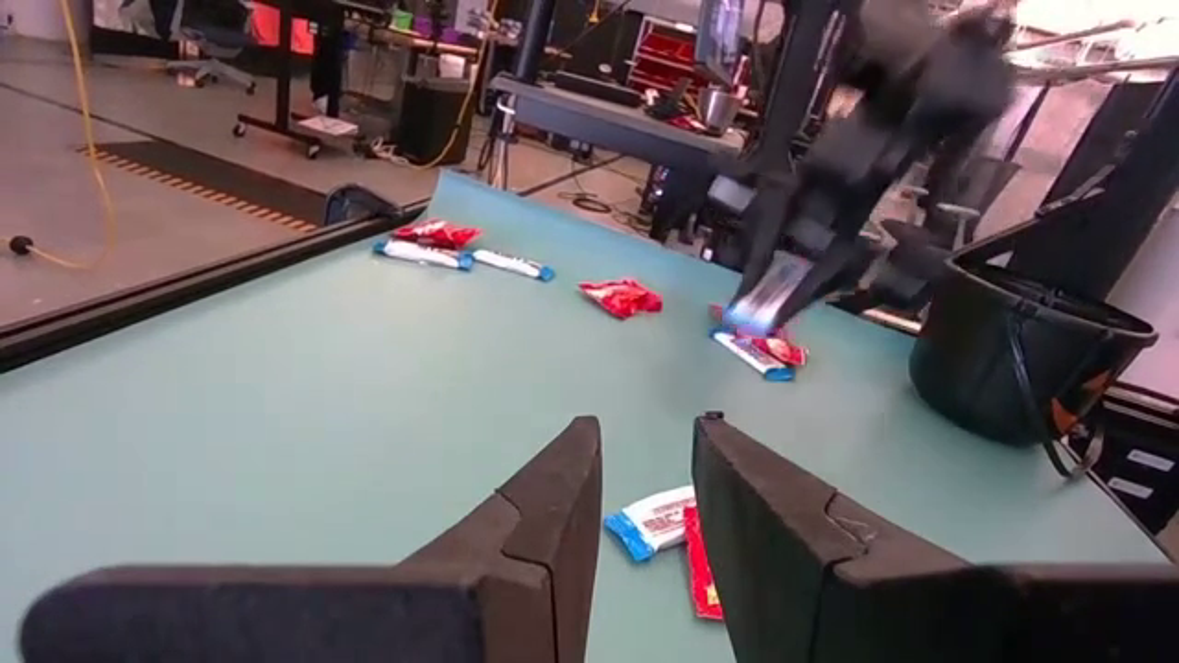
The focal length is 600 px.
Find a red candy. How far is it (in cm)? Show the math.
Location: (435, 232)
Endpoints: (402, 226), (472, 240)
Apparent span = √((472 - 402)² + (240 - 226)²) = 71 px
Actual span ≈ 8.0 cm
Depth = focal length · actual span / apparent span = 600 · 8.0 / 71 = 67.6 cm
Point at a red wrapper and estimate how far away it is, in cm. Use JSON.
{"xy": [623, 295], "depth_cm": 61.8}
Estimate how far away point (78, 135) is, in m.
3.186
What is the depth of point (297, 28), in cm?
401.1
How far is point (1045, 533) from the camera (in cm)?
43.2
